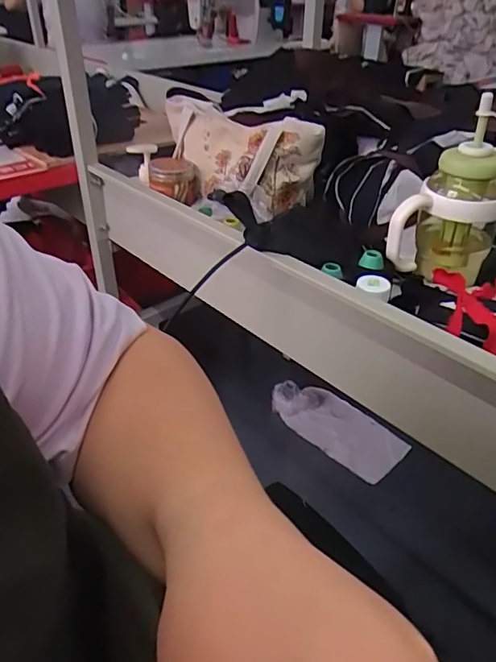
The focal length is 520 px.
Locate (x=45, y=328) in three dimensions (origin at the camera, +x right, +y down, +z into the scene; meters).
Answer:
(-0.096, -0.001, 0.247)

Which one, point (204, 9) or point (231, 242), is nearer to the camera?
point (231, 242)

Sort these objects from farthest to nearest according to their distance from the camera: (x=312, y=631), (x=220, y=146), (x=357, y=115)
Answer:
(x=357, y=115) > (x=220, y=146) > (x=312, y=631)

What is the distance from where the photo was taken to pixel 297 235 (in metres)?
0.659

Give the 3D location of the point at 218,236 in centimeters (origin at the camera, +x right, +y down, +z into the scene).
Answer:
(-3.9, -12.5, 68.9)

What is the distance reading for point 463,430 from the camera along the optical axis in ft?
1.770

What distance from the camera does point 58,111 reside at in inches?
42.28

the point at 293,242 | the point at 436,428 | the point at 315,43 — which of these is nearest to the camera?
the point at 436,428

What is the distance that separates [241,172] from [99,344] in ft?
1.840

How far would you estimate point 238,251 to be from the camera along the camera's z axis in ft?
2.182

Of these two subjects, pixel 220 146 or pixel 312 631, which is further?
pixel 220 146

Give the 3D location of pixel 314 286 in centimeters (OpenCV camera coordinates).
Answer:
(7.8, -5.3, 61.4)

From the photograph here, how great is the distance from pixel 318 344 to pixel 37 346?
466 millimetres

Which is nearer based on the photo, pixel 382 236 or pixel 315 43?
pixel 382 236

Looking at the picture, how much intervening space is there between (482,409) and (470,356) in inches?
2.62

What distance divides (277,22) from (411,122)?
141.9 cm

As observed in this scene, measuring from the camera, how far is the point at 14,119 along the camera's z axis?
101.4 cm

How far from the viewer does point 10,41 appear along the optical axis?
2.094 meters

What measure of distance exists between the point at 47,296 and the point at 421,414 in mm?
442

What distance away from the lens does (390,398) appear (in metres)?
0.605

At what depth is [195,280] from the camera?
0.806 m

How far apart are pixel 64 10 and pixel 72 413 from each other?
0.742 meters

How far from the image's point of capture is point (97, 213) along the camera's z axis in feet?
3.180
